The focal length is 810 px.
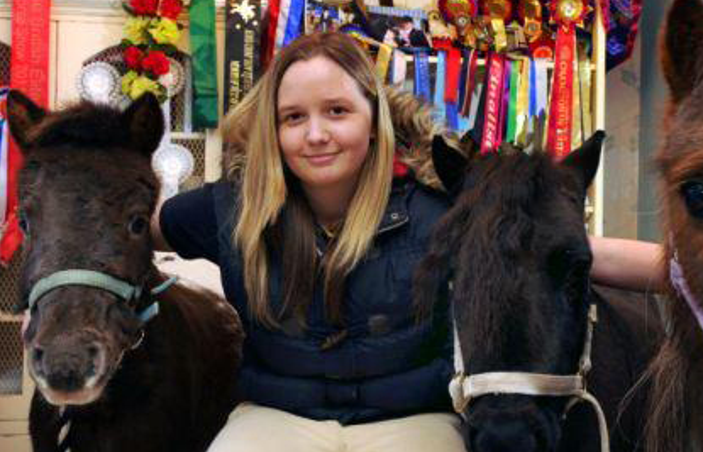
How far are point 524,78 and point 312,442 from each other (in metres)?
2.29

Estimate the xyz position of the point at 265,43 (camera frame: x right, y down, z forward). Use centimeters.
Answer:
(-37, -79, 349)

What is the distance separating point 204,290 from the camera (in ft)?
8.77

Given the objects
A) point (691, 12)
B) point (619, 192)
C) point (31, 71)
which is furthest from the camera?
point (619, 192)

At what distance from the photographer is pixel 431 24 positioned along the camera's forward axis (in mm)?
3737

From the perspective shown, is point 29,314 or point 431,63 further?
point 431,63

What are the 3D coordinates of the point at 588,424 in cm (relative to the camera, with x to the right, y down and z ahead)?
(48, 40, 162)

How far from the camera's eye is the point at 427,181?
1.95 meters

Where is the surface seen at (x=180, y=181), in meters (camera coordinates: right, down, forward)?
(-0.73, -0.19, 3.53)

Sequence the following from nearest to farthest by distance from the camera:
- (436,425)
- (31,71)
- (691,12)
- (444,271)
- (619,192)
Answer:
(691,12)
(444,271)
(436,425)
(31,71)
(619,192)

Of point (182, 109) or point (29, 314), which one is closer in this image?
point (29, 314)

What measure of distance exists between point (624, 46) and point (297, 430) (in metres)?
2.66

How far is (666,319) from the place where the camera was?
1.27 metres

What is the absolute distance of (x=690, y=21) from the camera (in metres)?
1.15

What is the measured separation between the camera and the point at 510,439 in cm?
127

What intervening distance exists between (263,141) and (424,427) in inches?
29.7

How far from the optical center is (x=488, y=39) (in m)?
3.68

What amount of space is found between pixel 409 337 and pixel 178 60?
212 centimetres

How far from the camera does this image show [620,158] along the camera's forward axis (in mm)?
4231

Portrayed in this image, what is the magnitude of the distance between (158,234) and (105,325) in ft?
1.41

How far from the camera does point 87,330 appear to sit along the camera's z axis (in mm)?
1630

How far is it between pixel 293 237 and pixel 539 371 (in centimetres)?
73
